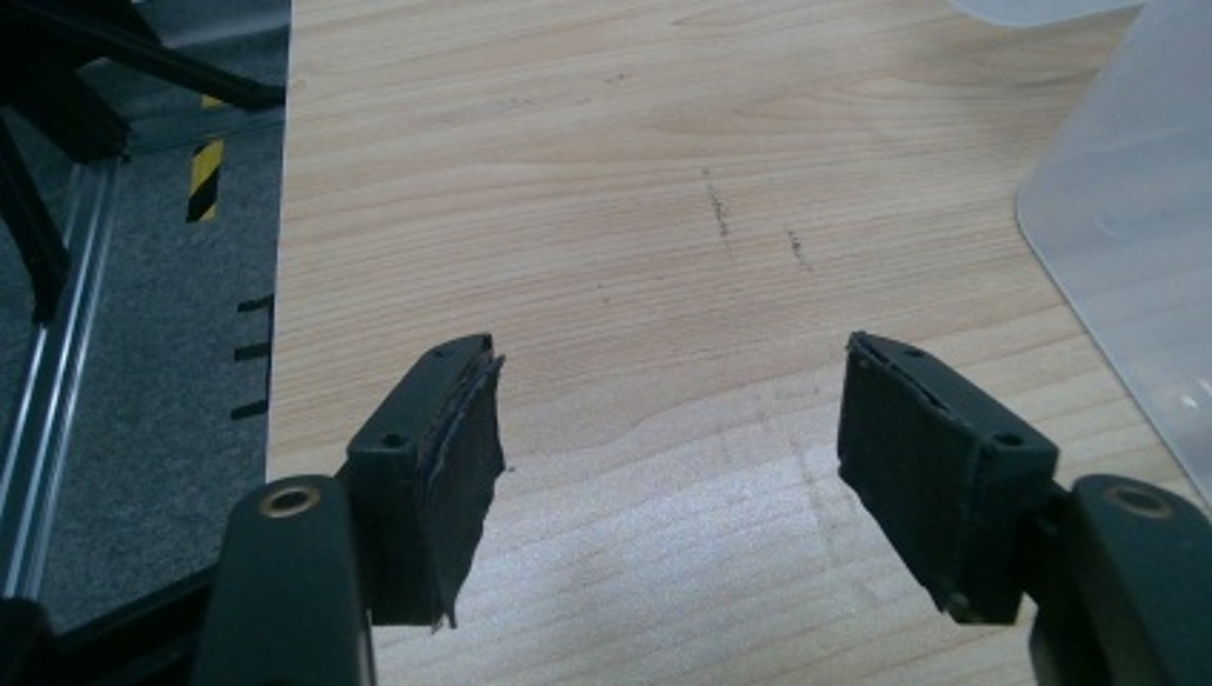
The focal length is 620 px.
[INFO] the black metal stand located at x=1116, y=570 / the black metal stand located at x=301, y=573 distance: 9.2 cm
